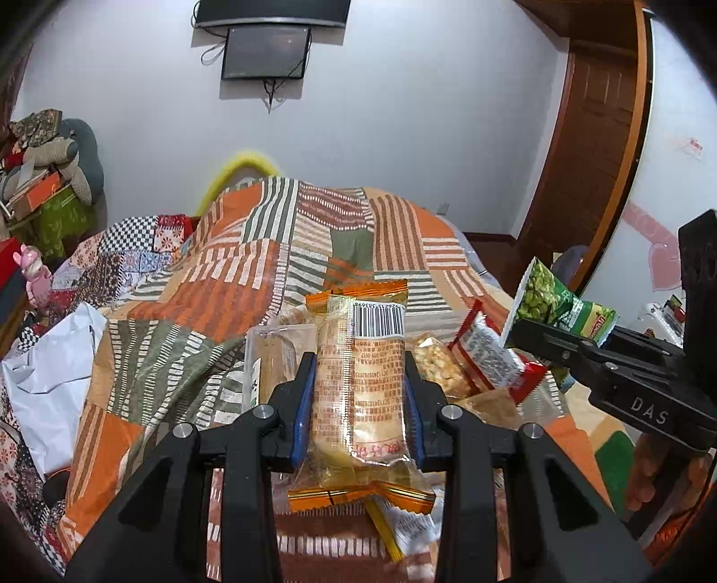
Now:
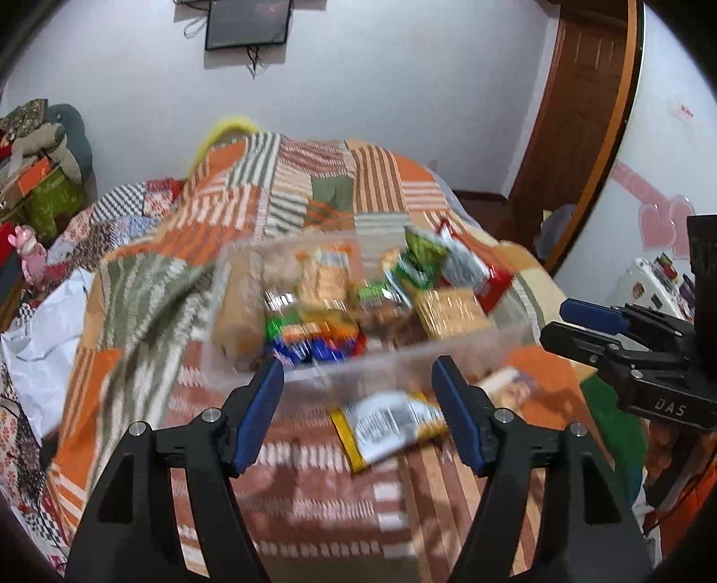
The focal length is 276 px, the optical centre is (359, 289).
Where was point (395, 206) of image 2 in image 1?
[415, 263]
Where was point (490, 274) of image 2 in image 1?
[523, 368]
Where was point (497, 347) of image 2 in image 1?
hidden
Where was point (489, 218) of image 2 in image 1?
[497, 260]
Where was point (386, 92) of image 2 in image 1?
[401, 132]
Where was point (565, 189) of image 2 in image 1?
[575, 229]
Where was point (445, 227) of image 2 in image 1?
[479, 312]
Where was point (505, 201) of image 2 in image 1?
[513, 241]
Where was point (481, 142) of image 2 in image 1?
[492, 183]
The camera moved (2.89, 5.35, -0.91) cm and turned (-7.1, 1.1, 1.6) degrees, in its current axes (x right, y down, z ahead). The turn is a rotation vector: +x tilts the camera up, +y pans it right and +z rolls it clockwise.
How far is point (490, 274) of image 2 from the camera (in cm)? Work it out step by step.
In image 1: (523, 368)
Lens distortion: too large to triangulate
Depth by eye ≈ 22.6 cm
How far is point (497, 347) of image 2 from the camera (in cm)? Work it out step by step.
In image 1: hidden, so can't triangulate
Depth by eye ≈ 20.9 cm
